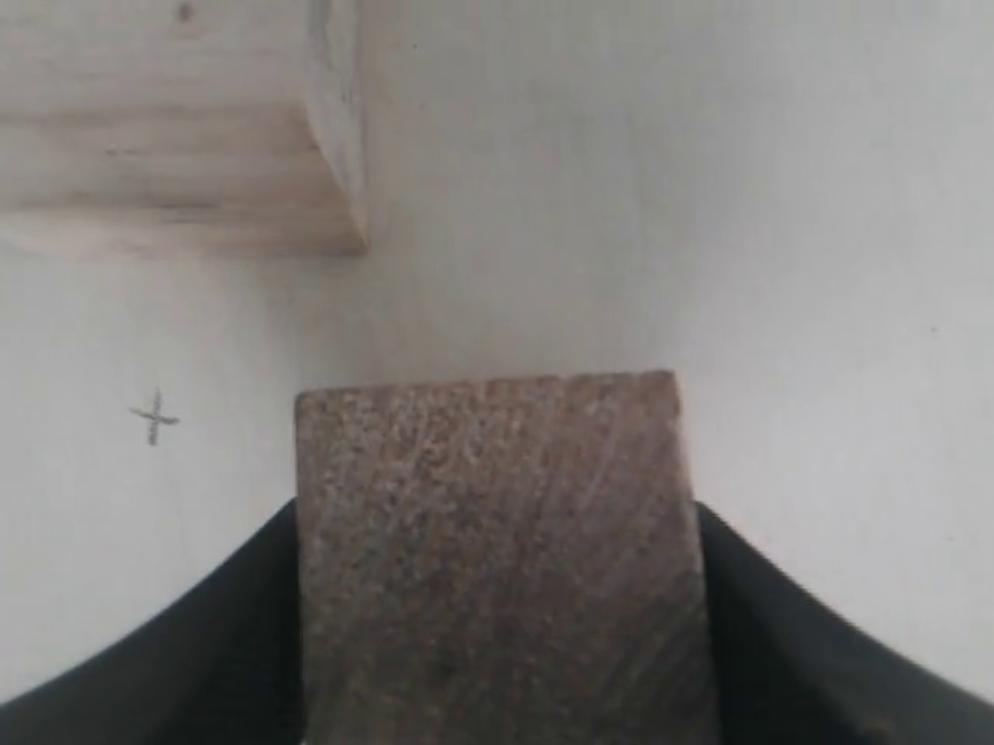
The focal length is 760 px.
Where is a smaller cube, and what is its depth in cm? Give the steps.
Position in the image: (490, 467)
Endpoints: (300, 576), (700, 557)
Size in the image = √((700 - 300)² + (576 - 557)²) = 400 px
True size ≈ 4.6 cm
Depth = focal length · true size / size in the image = 760 · 4.6 / 400 = 8.7 cm
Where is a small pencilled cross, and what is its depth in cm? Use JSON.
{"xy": [152, 416], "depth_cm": 14.1}
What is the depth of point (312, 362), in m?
0.14
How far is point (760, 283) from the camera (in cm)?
14.7
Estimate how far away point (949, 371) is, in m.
0.15
